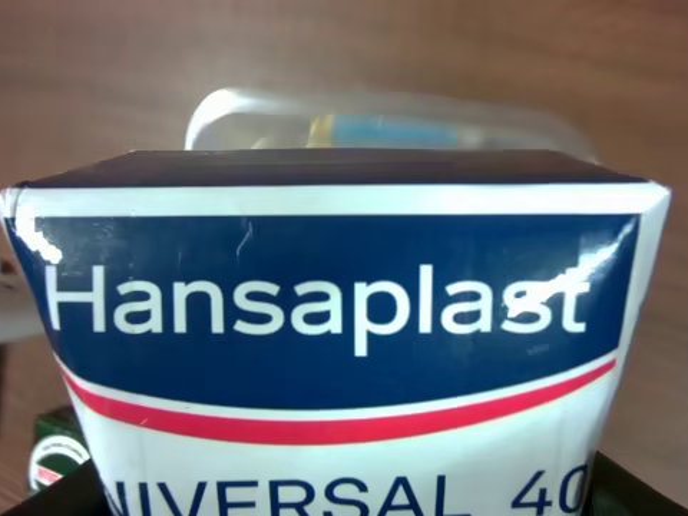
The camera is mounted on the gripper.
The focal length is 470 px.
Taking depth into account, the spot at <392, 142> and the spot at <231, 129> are 10 centimetres apart.
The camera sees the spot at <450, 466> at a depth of 6 centimetres.
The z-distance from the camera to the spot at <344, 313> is 6 centimetres.
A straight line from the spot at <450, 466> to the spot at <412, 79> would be 22 centimetres long.
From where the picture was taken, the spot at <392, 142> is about 25 centimetres away.
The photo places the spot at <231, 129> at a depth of 27 centimetres.
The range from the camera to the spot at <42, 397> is 32 centimetres.
